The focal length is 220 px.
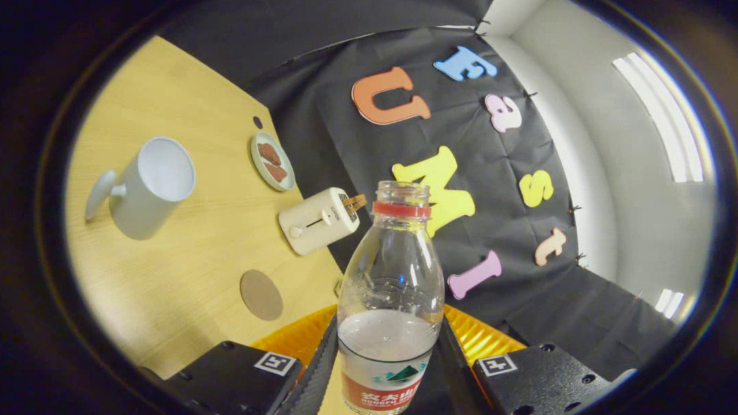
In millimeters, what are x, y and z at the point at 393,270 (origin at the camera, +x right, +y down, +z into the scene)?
(11, 34, 101)

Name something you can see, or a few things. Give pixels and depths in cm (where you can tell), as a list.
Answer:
- small plate [272, 161]: 65.2 cm
- cup [149, 186]
- coaster [261, 293]: 32.8 cm
- worktop [206, 260]: 25.7 cm
- uncapped bottle [390, 293]: 9.8 cm

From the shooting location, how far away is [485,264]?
0.916m

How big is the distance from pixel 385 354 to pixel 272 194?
59.4cm

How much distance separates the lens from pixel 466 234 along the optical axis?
35.69 inches

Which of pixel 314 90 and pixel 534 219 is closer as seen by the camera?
pixel 314 90

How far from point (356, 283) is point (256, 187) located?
1.724 feet

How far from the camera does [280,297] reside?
370mm

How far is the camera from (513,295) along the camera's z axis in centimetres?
95.1

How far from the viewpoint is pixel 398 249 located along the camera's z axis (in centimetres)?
10.4

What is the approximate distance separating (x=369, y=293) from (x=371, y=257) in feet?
0.067

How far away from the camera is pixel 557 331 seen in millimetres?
625

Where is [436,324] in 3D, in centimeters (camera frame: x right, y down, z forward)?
(3.5, 7.1, 9.8)

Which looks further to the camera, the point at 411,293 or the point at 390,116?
the point at 390,116

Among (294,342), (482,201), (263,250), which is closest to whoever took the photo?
(294,342)

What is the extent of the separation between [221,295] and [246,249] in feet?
0.451

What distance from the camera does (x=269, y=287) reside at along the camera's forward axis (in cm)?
36.0

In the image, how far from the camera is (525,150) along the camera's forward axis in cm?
94.1
